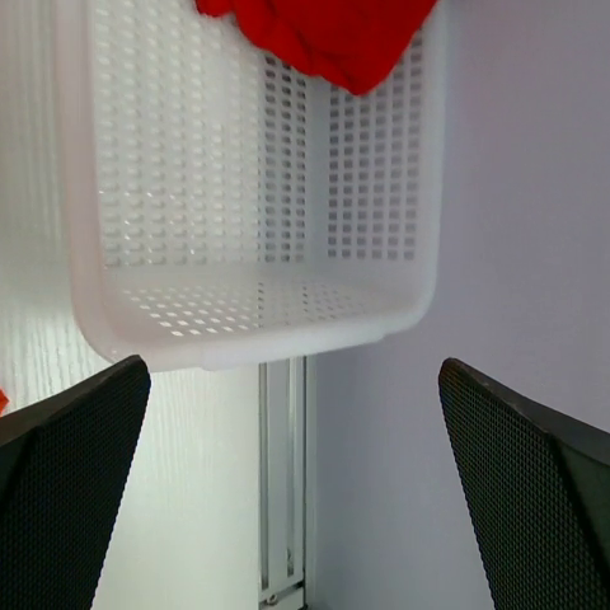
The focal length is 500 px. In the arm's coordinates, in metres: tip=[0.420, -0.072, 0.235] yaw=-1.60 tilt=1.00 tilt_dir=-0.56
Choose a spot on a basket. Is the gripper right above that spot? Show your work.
Basket: pixel (258, 311)
Going straight down, the gripper lands at: (139, 327)
Offset right in the image ≈ 0.083 m
Offset up in the image ≈ 0.003 m
Image right, in the arm's axes = (cos(yaw), sin(yaw)) = (cos(-1.60), sin(-1.60)) = (-0.029, -1.000)
Image up, in the arm's axes = (-sin(yaw), cos(yaw)) = (1.000, -0.029)
Move = offset right · image right + offset up · image up = 0.083 · (-0.029, -1.000) + 0.003 · (1.000, -0.029) = (0.001, -0.083) m
Goal = tip + move = (0.420, -0.072) + (0.001, -0.083) = (0.421, -0.155) m
Length of the move = √(0.001² + (-0.083)²) = 0.083 m
Lined up (within 0.02 m)? 0.083 ≥ 0.02, so no
